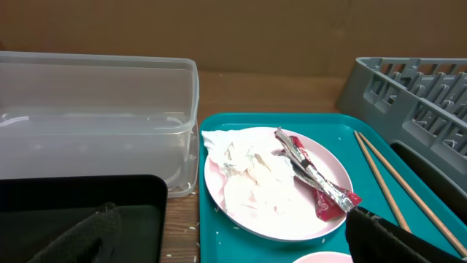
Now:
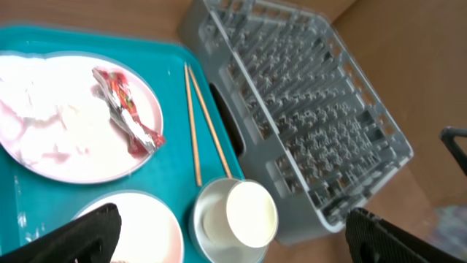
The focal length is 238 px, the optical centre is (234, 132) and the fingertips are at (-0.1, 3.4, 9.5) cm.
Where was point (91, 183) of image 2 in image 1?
[288, 240]
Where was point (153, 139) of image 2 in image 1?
[348, 196]
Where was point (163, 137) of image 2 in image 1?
[356, 195]
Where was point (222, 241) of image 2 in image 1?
out of view
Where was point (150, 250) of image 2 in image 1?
out of view
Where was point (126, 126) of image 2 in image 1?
[314, 181]
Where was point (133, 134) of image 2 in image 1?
[323, 189]
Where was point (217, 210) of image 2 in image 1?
out of view
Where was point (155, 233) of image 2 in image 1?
out of view
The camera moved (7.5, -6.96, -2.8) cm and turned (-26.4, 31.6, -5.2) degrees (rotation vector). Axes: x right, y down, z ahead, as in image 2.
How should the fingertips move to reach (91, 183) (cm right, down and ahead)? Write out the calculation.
Same point in image 1: (288, 240)
Lens distortion: small
Without the rotation = (288, 240) rotated by (26.4, -31.6, 5.2) degrees = (147, 121)
Shift in y = 121 - 183 = -62 px
Pixels from centre = 121 - 132 = -11 px
Depth = (focal length * move down - pixels from centre * move ahead) / shift = (238 * (-6.96) - (-11) * (-2.8)) / (-62) = (-1656.48 - 30.8) / (-62) = -1687.28 / (-62) = 27.2 cm
Right of the camera ~ -16.5 cm
Down from the camera ~ 5.9 cm
Offset = (right, down, depth) - fingertips = (-16.5, 5.9, 27.2) - (-0.1, 3.4, 9.5) = (-16.4, 2.5, 17.7) cm
Between the fingers? no
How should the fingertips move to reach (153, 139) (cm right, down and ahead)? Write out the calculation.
Same point in image 1: (348, 196)
Lens distortion: small
Without the rotation = (348, 196) rotated by (26.4, -31.6, 5.2) degrees = (206, 84)
Shift in y = 84 - 139 = -55 px
Pixels from centre = 84 - 132 = -48 px
Depth = (focal length * move down - pixels from centre * move ahead) / shift = (238 * (-6.96) - (-48) * (-2.8)) / (-55) = (-1656.48 - 134.4) / (-55) = -1790.88 / (-55) = 32.6 cm
Right of the camera = (x - centre x) * depth / focal length = (153 - 234) * 32.6 / 238 = -11.1 cm
Down from the camera = (y - centre y) * depth / focal length = (139 - 132) * 32.6 / 238 = 1.0 cm
Offset = (right, down, depth) - fingertips = (-11.1, 1.0, 32.6) - (-0.1, 3.4, 9.5) = (-11.0, -2.4, 23.1) cm
Between the fingers? no
